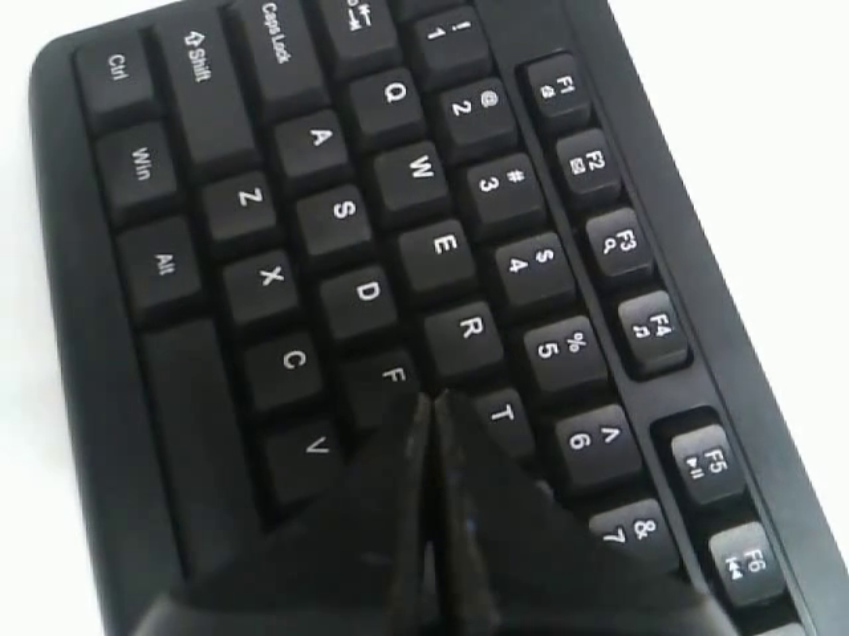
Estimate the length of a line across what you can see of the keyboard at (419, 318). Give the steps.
Physical span: about 14.5 cm
Endpoints: (56, 318), (739, 318)
Span in pixels = 739 - 56 = 683 px
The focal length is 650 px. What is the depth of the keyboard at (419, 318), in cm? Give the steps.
Depth = focal length * physical span / span in pixels = 650 * 14.5 / 683 = 13.8 cm
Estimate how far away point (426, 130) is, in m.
0.145
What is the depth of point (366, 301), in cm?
13.6
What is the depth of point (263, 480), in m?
0.131
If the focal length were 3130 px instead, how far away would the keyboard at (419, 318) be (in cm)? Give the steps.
Depth = focal length * physical span / span in pixels = 3130 * 14.5 / 683 = 66.4 cm
